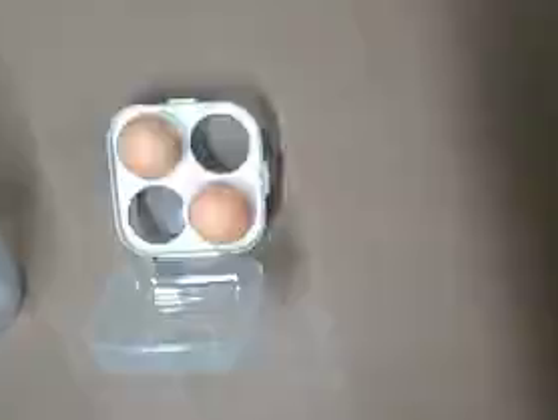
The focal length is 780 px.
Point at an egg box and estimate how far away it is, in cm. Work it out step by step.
Location: (187, 159)
Opposite edges: (110, 186), (270, 170)
Apparent size = sqrt((270 - 110)^2 + (186 - 170)^2) = 161 px
True size ≈ 10.8 cm
Distance from the camera = focal length * true size / apparent size = 780 * 10.8 / 161 = 52.3 cm
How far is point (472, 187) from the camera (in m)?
0.558
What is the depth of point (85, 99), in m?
0.548
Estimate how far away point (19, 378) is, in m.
0.595
